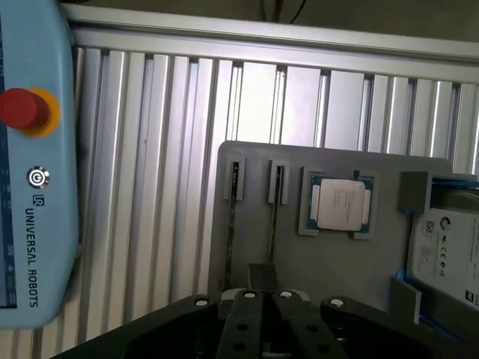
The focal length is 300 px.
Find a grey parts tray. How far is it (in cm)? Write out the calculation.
Position in the image: (247, 224)
Edge pixels: (213, 218), (408, 233)
Size in the image = sqrt((408 - 213)^2 + (233 - 218)^2) = 196 px
Actual size: about 17.2 cm
Depth = focal length * actual size / size in the image = 300 * 17.2 / 196 = 26.3 cm
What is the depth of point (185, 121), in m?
0.27
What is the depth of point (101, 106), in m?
0.27
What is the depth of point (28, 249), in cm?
23.0
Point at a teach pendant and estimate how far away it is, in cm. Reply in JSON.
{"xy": [37, 187], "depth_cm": 22.7}
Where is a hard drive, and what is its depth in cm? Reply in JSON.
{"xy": [448, 254], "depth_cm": 20.7}
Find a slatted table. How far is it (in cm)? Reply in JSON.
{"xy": [164, 195], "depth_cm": 26.8}
